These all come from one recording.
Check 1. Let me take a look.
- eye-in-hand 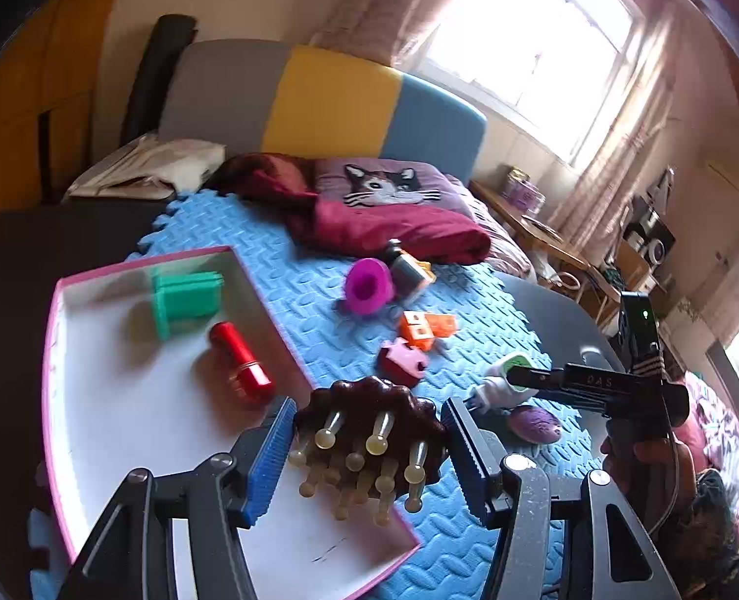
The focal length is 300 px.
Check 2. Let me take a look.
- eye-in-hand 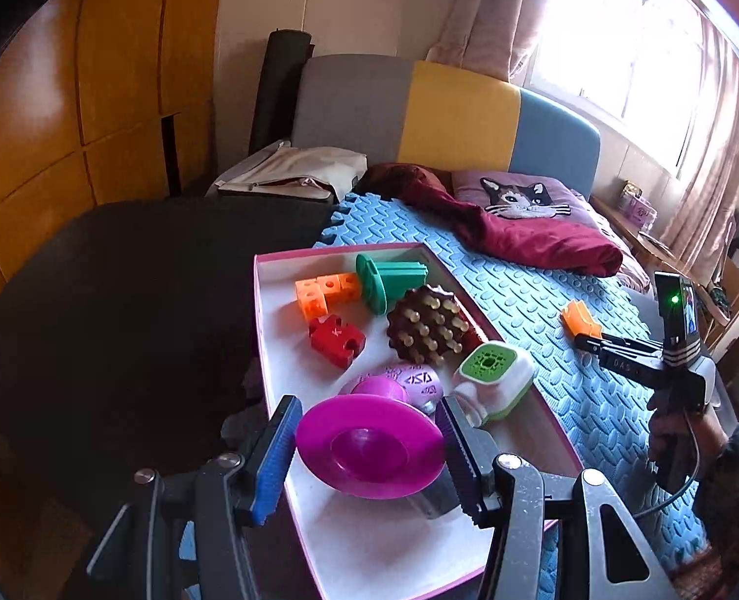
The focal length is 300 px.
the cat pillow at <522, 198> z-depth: 74.4 cm
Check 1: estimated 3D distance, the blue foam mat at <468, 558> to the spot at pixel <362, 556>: 8.4 cm
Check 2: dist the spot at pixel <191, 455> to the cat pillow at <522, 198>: 90.0 cm
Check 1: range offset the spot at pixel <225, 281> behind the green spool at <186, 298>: 6.2 cm
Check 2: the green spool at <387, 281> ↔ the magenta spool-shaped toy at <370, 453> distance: 18.6 cm
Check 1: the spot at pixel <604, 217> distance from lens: 135.2 cm
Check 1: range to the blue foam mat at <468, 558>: 15.1 cm
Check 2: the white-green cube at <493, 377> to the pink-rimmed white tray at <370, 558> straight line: 14.0 cm
